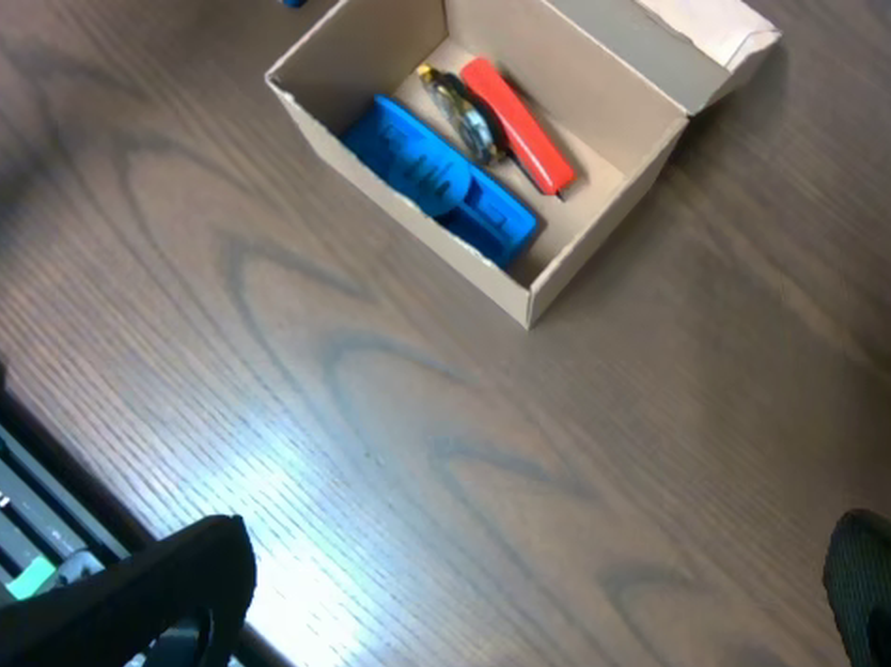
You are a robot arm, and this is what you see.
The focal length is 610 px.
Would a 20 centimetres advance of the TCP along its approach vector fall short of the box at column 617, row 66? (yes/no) yes
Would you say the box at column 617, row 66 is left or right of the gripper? Right.
